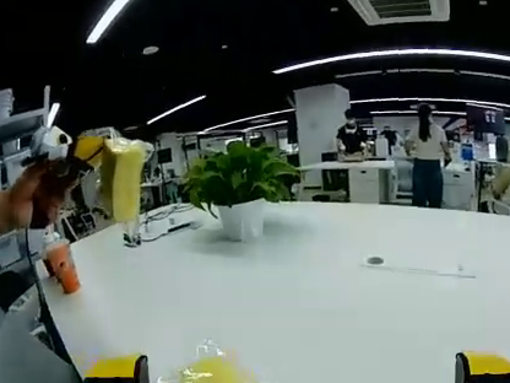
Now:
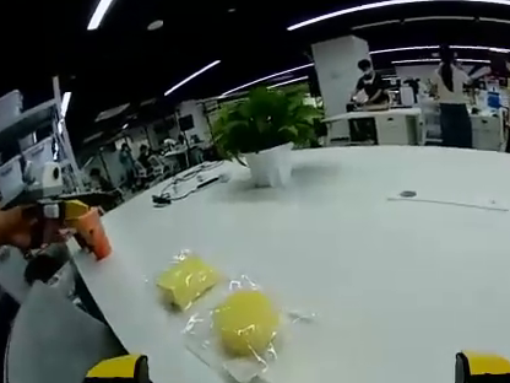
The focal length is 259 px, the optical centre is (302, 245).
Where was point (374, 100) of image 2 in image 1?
[350, 150]
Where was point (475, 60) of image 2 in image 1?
[452, 112]
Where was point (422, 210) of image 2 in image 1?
[390, 278]
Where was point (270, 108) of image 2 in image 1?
[246, 163]
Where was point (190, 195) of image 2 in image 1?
[161, 239]
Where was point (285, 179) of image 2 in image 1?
[255, 234]
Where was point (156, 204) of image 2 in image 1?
[126, 243]
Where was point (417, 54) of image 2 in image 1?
[396, 106]
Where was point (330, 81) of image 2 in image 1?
[308, 129]
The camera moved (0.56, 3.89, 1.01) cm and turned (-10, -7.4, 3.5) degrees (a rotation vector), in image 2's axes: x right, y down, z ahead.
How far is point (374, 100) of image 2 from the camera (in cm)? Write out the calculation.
In image 1: (350, 150)
Lens distortion: too large to triangulate
Estimated depth ≈ 342.4 cm
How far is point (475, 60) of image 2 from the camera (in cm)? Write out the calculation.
In image 1: (452, 112)
Lens distortion: too large to triangulate
Estimated depth ≈ 367.3 cm
